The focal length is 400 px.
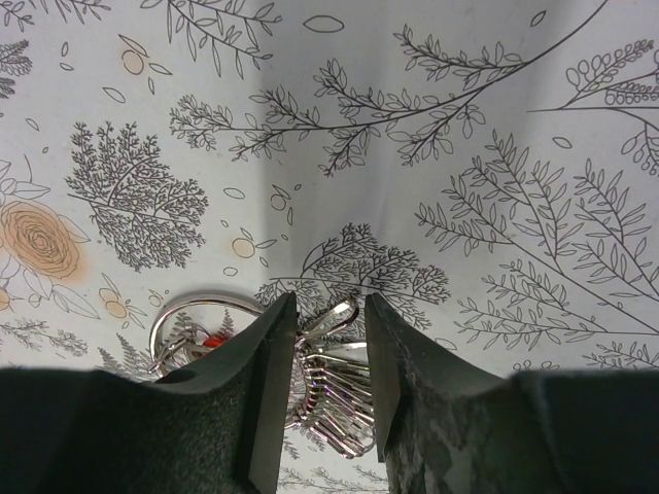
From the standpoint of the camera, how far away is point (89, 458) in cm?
3.1

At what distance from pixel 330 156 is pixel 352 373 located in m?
0.095

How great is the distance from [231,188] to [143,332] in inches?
3.79

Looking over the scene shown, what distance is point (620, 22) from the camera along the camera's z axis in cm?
9.8

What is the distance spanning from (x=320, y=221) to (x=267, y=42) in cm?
5.9

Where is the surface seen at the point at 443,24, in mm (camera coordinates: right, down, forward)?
(29, -60, 106)

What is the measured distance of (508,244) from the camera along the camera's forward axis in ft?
0.435

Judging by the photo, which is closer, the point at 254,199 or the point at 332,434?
the point at 254,199

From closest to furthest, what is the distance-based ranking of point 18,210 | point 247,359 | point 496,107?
1. point 247,359
2. point 496,107
3. point 18,210

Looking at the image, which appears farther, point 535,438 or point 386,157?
point 386,157

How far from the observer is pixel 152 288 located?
17.7 centimetres

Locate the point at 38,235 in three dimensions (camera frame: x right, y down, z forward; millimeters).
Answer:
(-130, -7, 176)

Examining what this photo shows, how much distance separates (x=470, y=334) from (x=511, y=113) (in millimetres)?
82

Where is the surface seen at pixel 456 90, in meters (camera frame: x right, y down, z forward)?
(0.035, -0.046, 0.113)

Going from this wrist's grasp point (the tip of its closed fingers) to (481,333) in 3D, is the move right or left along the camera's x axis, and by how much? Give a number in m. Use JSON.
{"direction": "right", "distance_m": 0.057}

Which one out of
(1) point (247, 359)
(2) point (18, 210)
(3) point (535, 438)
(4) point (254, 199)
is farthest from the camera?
(2) point (18, 210)

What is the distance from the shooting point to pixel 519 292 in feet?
0.461

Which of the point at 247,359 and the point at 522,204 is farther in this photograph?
the point at 522,204

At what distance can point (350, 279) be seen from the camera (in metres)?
0.153

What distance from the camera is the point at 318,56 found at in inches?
4.58

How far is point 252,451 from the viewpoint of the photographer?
70 mm

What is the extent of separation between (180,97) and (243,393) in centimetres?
10.3

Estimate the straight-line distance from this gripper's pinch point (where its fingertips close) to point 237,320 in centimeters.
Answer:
5.0

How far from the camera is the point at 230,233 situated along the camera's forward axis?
0.504 feet

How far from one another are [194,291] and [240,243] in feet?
0.119

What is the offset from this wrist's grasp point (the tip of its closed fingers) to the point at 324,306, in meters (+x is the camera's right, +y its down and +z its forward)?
(-0.003, 0.003, 0.013)

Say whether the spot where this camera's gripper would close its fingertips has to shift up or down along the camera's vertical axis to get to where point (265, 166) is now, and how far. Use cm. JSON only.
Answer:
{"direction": "up", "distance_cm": 4.8}
